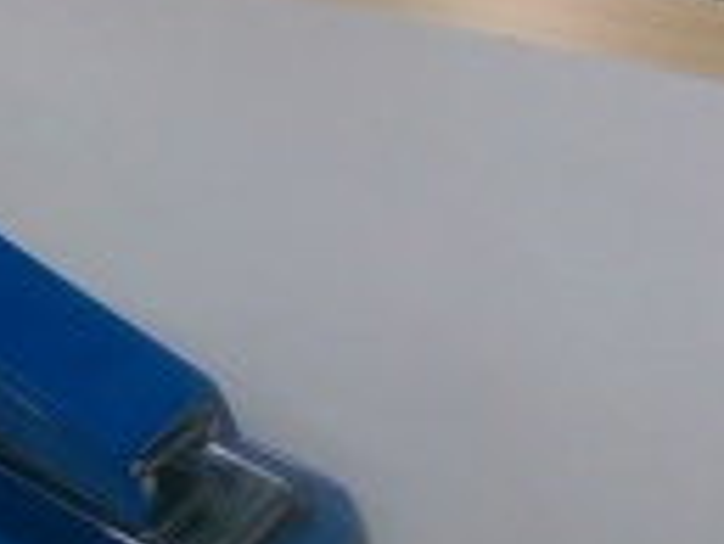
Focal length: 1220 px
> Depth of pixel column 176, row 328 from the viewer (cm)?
Looks like 25.9 cm.
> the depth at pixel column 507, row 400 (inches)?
Looks like 9.3 in.
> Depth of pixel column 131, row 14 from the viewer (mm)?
It's 395 mm away.
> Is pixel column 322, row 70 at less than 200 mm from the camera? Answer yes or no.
no
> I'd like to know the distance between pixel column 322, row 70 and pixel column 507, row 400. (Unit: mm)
roughly 151 mm
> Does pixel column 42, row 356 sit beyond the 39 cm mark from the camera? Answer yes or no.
no
